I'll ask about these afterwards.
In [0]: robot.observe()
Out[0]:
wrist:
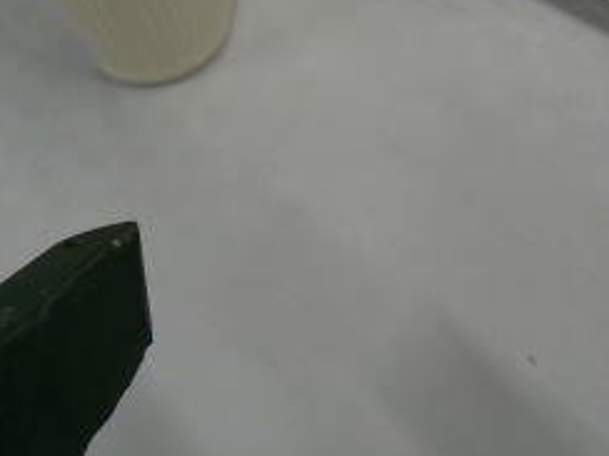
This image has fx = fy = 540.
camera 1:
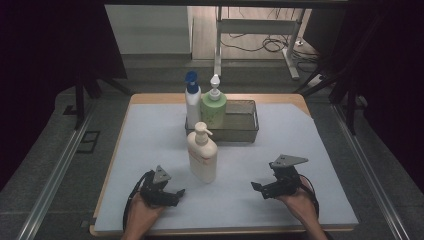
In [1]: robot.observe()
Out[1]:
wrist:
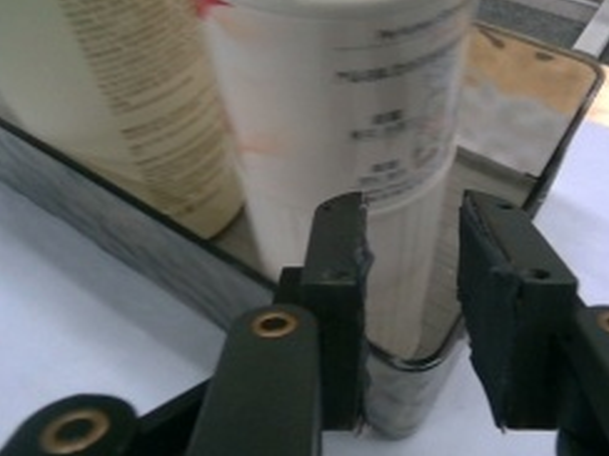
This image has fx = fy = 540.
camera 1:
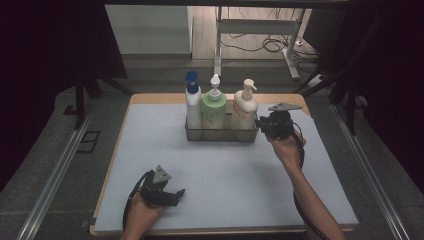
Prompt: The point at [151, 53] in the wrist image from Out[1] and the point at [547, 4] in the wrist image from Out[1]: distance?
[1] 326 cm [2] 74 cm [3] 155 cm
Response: [3]

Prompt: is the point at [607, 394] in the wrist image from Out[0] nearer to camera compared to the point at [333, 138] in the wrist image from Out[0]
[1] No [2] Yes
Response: [2]

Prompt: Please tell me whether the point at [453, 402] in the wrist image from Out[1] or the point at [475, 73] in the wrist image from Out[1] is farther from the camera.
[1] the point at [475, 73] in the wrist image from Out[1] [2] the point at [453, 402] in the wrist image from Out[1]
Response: [1]

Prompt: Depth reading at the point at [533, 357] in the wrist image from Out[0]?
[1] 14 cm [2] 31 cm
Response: [1]

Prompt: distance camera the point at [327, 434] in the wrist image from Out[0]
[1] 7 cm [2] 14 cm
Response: [2]

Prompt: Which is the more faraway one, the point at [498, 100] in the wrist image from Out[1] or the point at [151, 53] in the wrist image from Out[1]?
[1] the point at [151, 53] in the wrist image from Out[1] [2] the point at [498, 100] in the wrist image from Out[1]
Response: [2]

